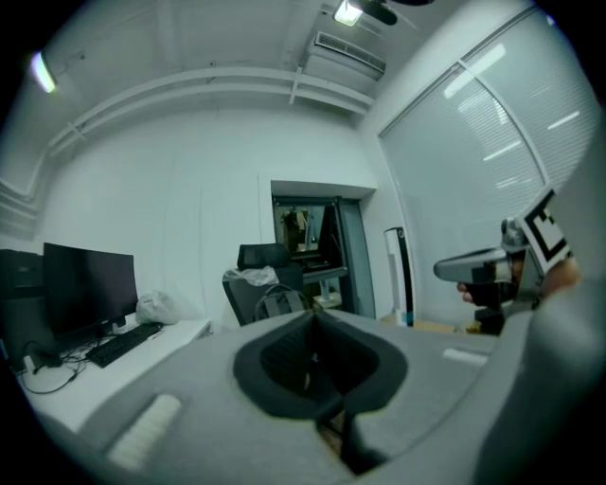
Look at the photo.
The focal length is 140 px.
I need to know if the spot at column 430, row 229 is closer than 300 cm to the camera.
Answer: Yes
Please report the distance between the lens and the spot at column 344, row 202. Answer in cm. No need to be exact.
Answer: 187 cm
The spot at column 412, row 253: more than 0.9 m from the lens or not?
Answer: Yes
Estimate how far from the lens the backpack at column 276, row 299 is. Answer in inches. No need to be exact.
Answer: 27 in
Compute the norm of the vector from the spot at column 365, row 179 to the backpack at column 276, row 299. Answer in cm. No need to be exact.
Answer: 164 cm
